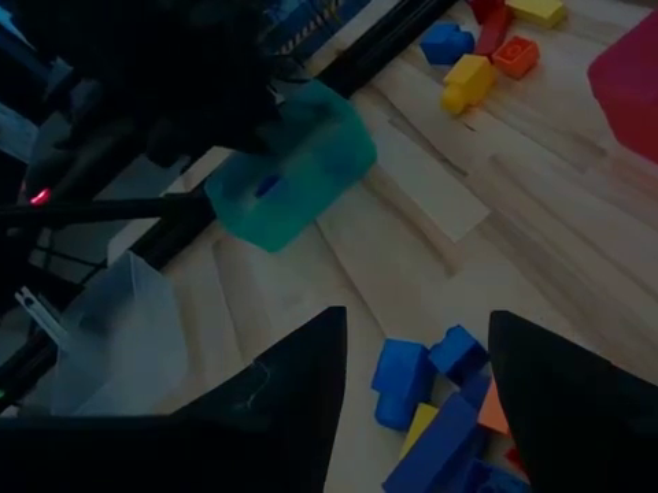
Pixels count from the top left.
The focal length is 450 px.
At its longest, the blue square block at <402, 381> measures roughly 5.9 centimeters.
A gripper closing on the blue square block at <402, 381> needs an opening of about 4.1 centimeters.
Comparing the blue square block at <402, 381> with the small red block at <494, 29>, the nearer to the camera is the blue square block.
In the real scene, the blue square block at <402, 381> and the yellow block at <427, 411> are separated by 2.6 centimeters, point to point.
